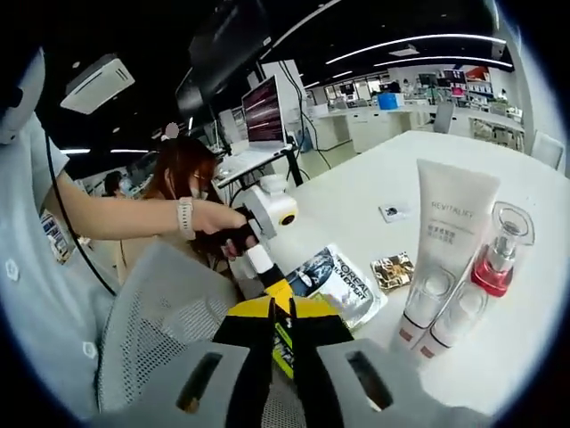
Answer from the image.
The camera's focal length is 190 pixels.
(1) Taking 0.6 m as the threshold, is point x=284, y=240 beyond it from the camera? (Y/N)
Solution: N
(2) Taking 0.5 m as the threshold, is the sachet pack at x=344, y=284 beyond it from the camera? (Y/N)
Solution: N
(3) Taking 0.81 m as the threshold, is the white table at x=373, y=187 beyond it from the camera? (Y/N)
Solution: N
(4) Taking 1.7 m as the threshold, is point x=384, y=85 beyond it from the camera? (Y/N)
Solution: Y
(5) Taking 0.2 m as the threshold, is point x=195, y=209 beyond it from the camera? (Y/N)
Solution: Y
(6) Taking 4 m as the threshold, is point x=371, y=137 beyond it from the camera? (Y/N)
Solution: N
